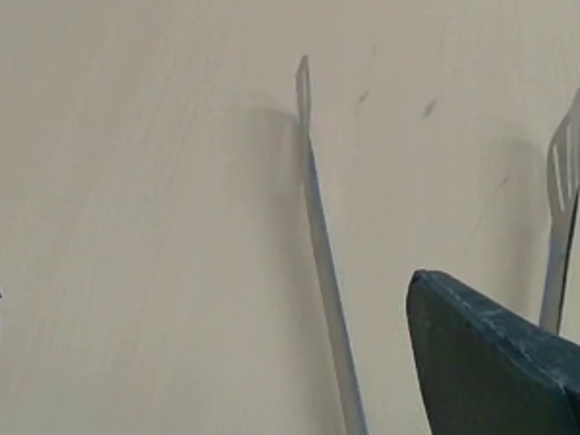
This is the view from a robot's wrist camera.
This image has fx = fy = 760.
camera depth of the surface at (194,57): 15.6 inches
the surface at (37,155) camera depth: 13.5 inches
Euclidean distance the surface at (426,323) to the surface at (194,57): 11.1 inches
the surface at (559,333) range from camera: 12.1 inches
